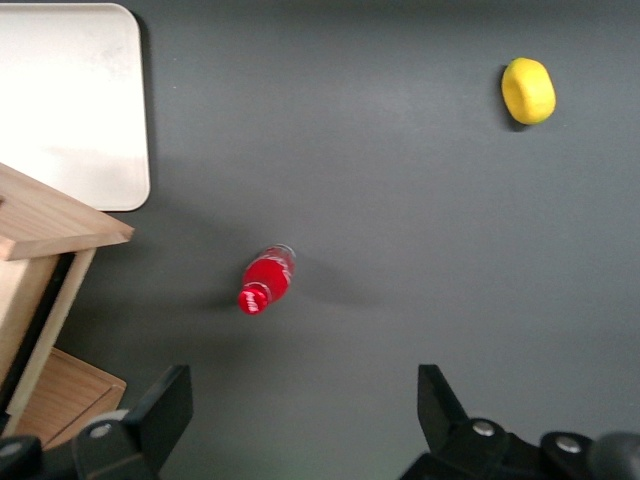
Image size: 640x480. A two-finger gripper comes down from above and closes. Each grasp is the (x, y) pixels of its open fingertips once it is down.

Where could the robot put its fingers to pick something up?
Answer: [[224, 294], [292, 283]]

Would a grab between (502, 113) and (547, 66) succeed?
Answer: Yes

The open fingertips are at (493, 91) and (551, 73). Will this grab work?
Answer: Yes

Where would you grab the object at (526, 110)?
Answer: [[491, 101], [558, 85]]

